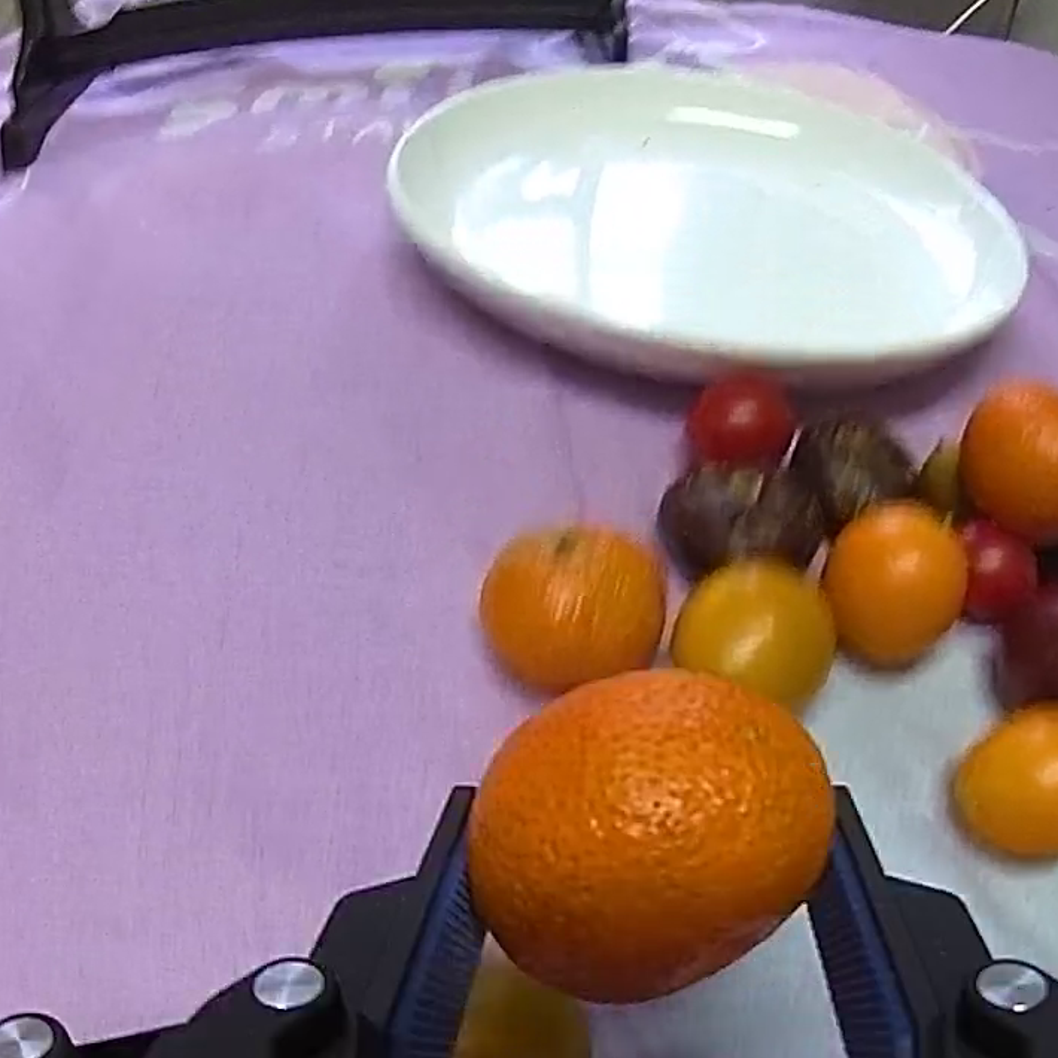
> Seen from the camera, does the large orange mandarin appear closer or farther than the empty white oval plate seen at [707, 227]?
Closer
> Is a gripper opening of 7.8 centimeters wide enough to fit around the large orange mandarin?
Yes
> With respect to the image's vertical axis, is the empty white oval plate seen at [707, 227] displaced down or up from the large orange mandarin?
Up
